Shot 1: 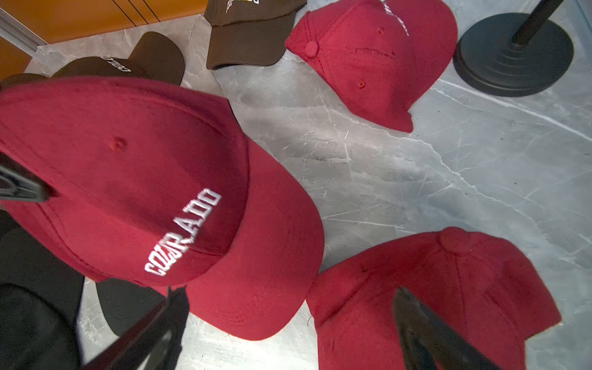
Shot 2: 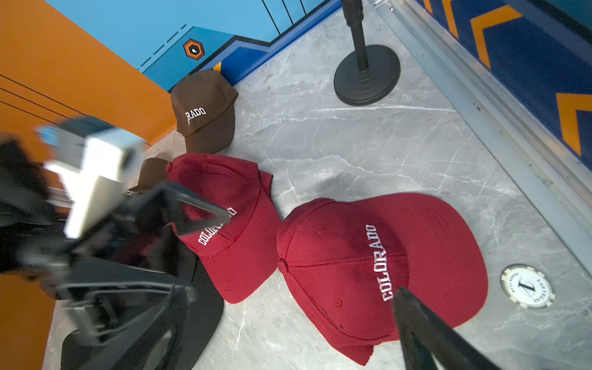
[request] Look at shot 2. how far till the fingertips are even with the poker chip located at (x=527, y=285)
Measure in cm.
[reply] 9.1 centimetres.
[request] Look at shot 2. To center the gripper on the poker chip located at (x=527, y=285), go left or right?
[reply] Right.
